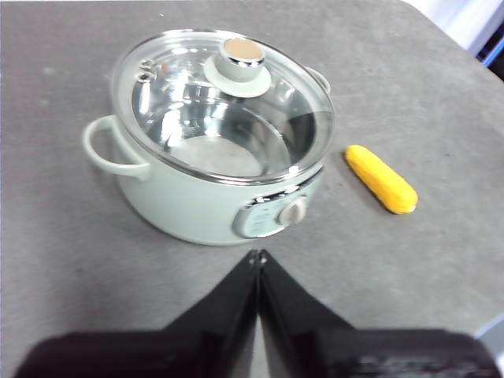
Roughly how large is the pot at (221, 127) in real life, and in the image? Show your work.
True size ~ 23.1 cm
Edge pixels: (111, 85), (316, 187)
Size in pixels = sqrt((316 - 111)**2 + (187 - 85)**2) = 229 px
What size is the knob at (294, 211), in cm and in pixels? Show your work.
True size ~ 3.7 cm
Edge pixels: (282, 224), (306, 200)
Size in pixels = sqrt((306 - 282)**2 + (224 - 200)**2) = 34 px
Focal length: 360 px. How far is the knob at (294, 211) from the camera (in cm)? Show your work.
Depth = focal length * true size / size in pixels = 360 * 3.7 / 34 = 39.2 cm
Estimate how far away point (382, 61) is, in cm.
79.7
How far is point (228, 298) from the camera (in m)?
0.093
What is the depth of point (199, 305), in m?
0.090
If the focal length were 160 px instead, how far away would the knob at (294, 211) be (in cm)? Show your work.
Depth = focal length * true size / size in pixels = 160 * 3.7 / 34 = 17.4 cm
